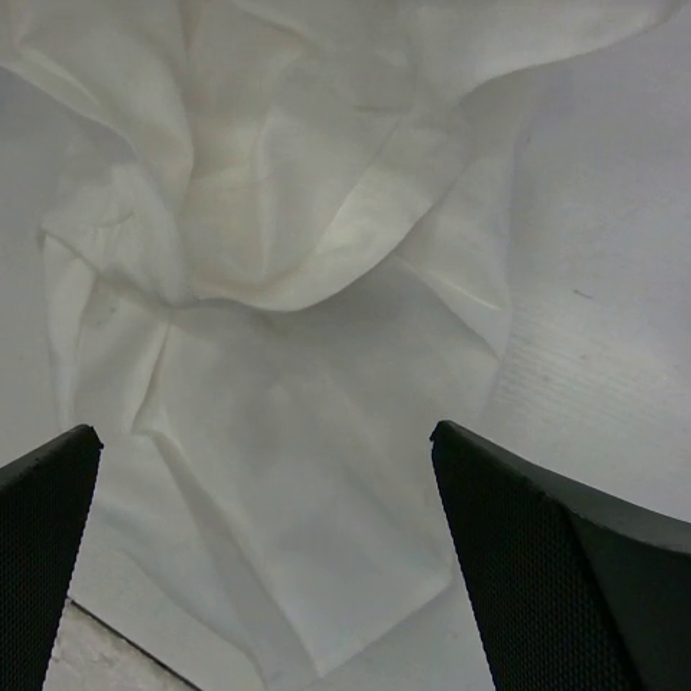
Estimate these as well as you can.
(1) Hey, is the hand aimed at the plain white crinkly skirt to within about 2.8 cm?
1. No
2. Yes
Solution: 2.
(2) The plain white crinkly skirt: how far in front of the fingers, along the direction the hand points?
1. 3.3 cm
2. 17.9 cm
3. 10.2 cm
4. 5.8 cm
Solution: 3.
